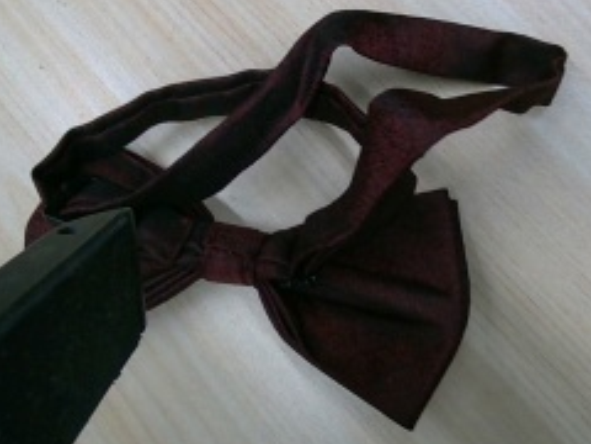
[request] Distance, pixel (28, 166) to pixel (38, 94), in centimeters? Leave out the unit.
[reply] 2.3
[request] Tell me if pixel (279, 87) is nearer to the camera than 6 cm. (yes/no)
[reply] no
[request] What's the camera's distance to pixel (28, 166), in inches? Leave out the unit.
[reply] 6.9
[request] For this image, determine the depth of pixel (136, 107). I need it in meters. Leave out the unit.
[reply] 0.159
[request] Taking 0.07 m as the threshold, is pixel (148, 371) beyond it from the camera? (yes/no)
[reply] yes
